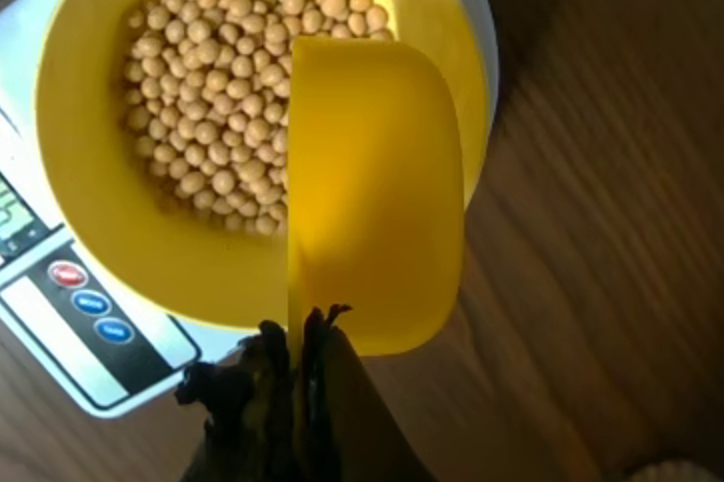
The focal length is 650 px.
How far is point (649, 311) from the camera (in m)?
0.278
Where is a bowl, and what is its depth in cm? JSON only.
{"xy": [209, 271], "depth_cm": 20.0}
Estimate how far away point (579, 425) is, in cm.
29.2
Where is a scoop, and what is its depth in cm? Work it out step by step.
Location: (373, 161)
Endpoints: (377, 43), (377, 353)
Apparent span = 353 - 43 = 310 px
True span: about 6.0 cm
Distance = focal length * true span / apparent span = 650 * 6.0 / 310 = 12.6 cm
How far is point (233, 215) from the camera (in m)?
0.215
